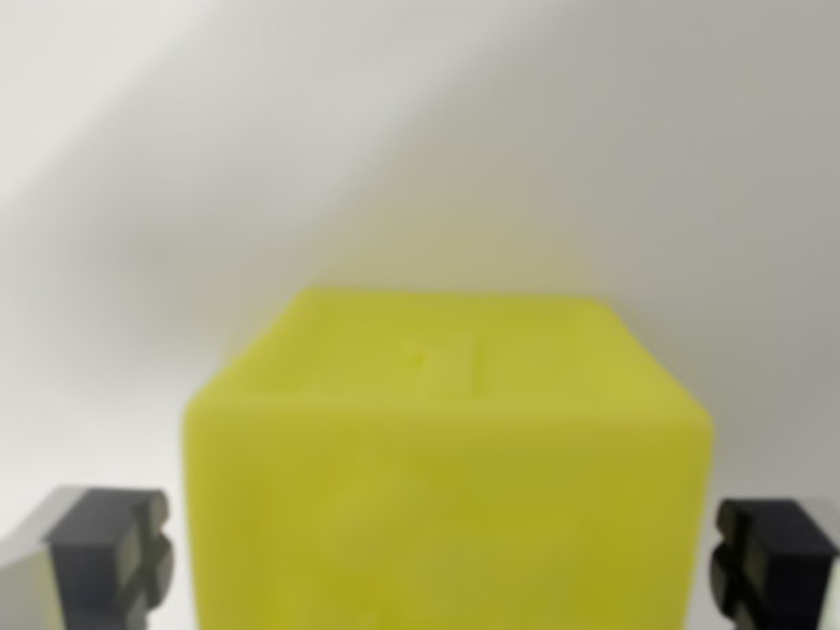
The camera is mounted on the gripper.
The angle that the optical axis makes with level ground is 75°.
